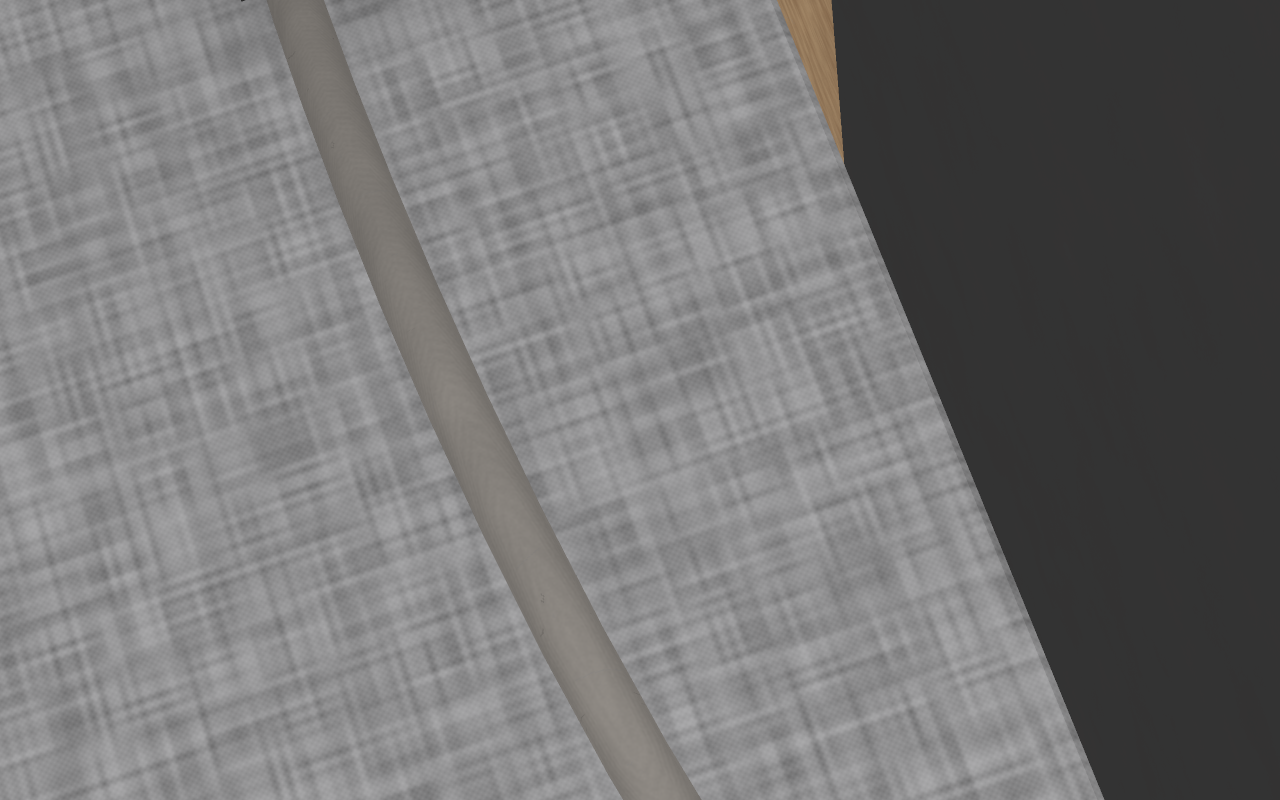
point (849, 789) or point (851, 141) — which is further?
point (851, 141)

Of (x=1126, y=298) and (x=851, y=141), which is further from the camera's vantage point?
(x=851, y=141)

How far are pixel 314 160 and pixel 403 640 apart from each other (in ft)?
0.492

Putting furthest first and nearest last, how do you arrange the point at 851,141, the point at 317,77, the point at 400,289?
the point at 851,141
the point at 317,77
the point at 400,289

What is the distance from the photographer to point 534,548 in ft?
1.970

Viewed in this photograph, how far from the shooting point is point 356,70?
937mm

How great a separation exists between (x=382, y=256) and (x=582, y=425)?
24.5 cm

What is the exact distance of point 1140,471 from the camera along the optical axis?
107.6 cm

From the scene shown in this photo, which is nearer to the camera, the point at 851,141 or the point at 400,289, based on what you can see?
the point at 400,289

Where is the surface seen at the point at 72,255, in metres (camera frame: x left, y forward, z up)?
(0.163, 0.922, 0.041)

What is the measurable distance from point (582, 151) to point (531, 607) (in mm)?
341

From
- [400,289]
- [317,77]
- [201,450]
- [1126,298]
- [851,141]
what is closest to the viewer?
[400,289]

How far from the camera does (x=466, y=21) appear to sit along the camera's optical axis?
0.940m

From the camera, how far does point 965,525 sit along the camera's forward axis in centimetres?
86.3

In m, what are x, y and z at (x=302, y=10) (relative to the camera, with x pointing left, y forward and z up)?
(0.074, 0.704, 0.085)

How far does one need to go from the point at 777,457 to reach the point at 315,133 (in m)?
0.236

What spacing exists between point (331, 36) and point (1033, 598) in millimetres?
778

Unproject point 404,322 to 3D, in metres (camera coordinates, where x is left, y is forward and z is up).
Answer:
(0.046, 0.634, 0.015)

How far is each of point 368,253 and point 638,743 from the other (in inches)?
4.94

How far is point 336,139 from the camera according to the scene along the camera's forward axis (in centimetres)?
67.1

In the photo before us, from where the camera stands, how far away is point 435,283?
64.4 centimetres

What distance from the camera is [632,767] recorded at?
582mm

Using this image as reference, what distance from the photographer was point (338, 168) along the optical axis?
66.5 cm
